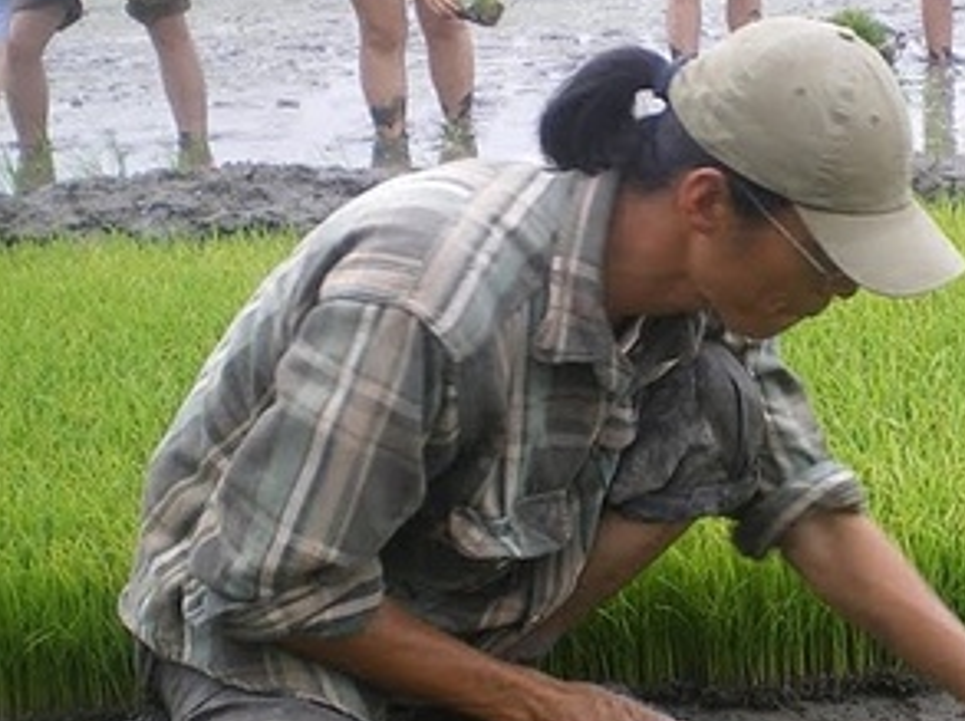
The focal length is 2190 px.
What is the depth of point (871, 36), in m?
8.332
